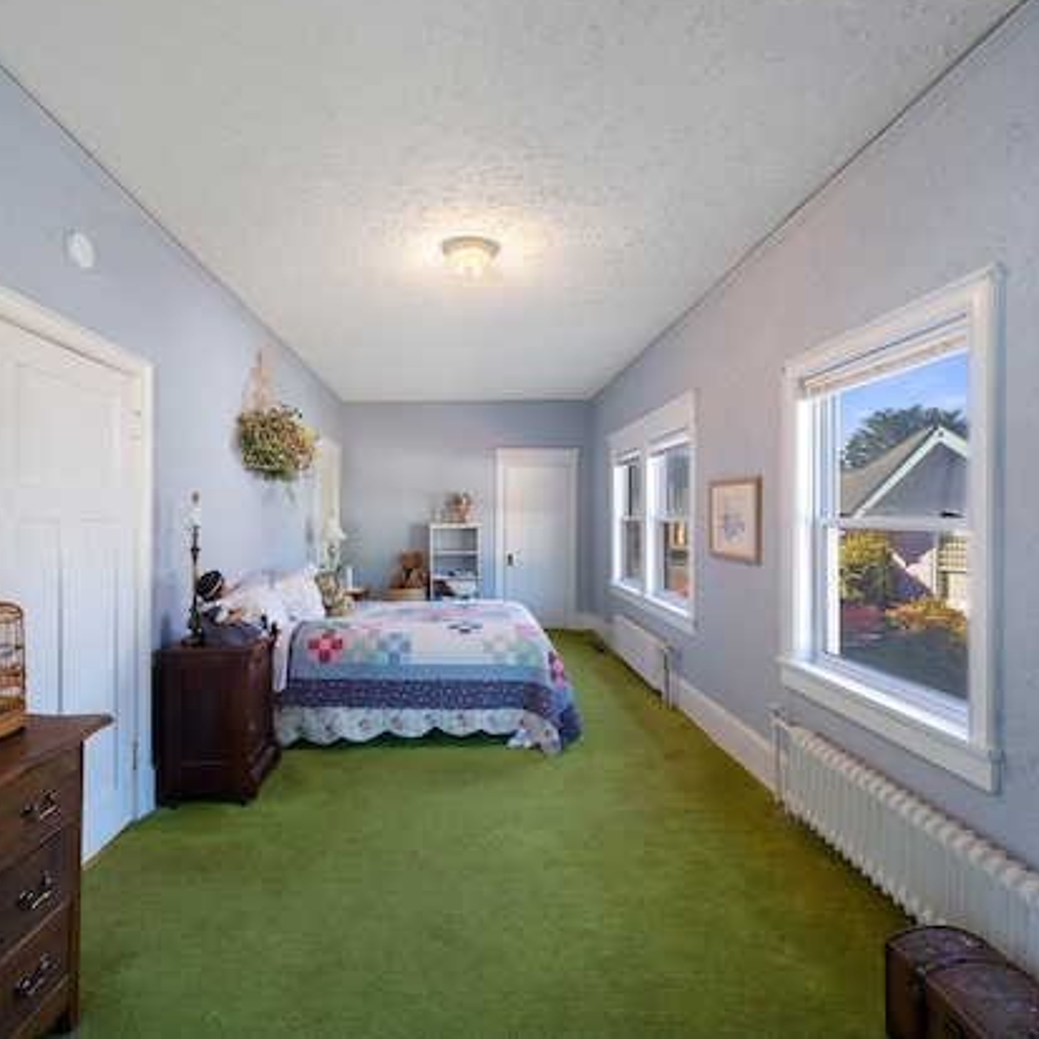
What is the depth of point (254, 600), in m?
3.294
